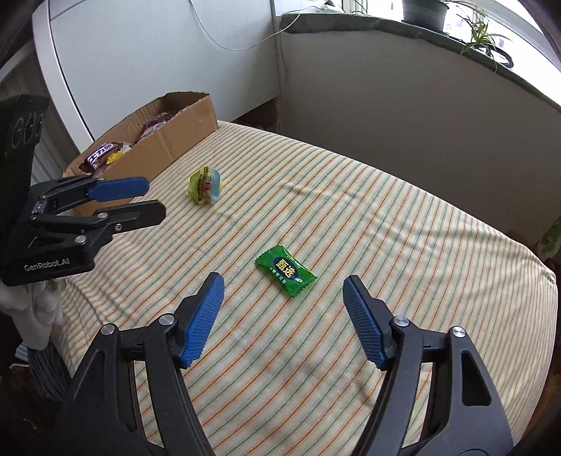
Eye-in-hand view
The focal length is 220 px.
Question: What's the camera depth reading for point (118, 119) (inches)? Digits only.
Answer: 13.1

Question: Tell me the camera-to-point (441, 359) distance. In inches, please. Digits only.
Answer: 2.1

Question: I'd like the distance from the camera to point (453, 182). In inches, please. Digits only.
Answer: 19.3

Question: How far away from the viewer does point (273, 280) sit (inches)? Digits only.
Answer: 6.5

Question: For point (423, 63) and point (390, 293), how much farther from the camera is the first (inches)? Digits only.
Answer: 7.4

